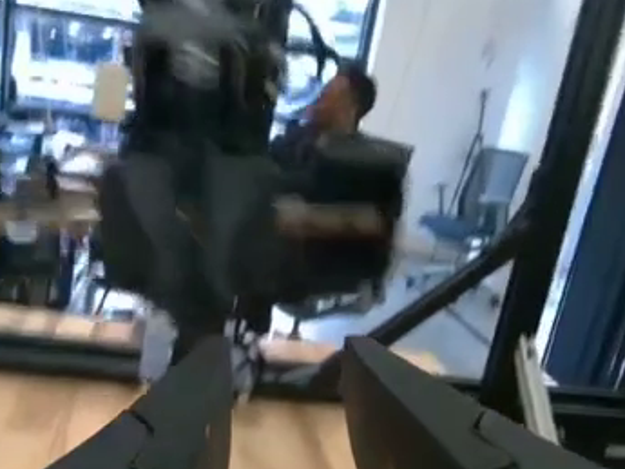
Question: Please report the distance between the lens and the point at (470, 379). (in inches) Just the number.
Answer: 30

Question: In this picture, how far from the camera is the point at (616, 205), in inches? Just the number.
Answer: 111

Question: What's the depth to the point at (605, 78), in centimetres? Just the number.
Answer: 65

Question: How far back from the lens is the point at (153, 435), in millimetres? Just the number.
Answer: 65

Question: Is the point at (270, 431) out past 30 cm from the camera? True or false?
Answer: True

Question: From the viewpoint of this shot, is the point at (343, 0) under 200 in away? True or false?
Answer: True

